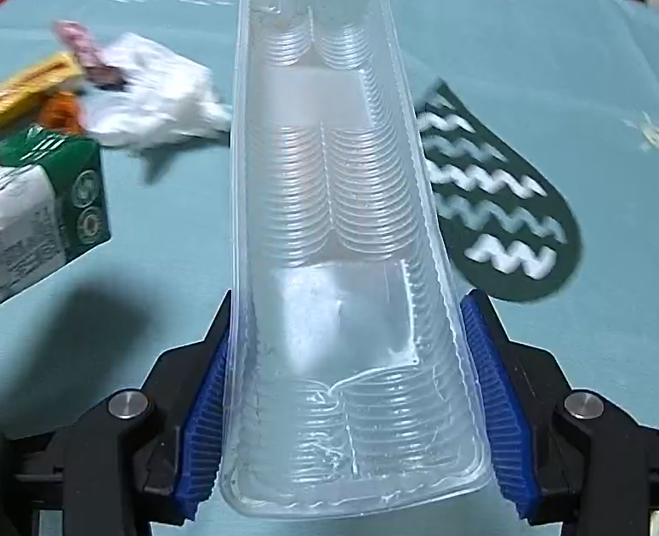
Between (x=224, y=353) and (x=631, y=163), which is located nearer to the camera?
(x=224, y=353)

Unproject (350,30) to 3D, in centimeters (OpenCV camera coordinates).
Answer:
(0.7, -8.4, 17.2)

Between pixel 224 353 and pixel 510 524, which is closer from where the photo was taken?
pixel 224 353

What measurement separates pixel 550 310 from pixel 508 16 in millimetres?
302

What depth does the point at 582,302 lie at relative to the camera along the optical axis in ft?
0.755

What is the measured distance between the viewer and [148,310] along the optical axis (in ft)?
0.729

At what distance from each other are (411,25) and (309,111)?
11.18 inches

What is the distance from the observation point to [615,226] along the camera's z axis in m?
0.259

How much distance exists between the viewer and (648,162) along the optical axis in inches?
11.54

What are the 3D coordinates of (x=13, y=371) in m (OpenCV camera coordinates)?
(-0.138, 0.050, 0.198)

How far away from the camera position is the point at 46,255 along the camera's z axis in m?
0.157

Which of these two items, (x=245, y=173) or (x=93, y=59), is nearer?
(x=245, y=173)

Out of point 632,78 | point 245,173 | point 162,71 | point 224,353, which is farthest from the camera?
point 632,78

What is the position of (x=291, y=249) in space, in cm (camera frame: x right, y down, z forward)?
(-0.9, -0.4, 12.9)

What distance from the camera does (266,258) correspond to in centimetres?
12.7

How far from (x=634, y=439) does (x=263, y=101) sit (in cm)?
12.9

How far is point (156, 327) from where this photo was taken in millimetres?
217

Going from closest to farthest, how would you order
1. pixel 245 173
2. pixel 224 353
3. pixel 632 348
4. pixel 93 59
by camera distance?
pixel 224 353 → pixel 245 173 → pixel 632 348 → pixel 93 59

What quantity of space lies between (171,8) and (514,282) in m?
0.354

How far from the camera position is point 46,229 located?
154 millimetres

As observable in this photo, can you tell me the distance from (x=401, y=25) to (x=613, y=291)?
0.265 metres

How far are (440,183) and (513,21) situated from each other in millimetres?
229

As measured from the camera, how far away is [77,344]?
0.687 ft
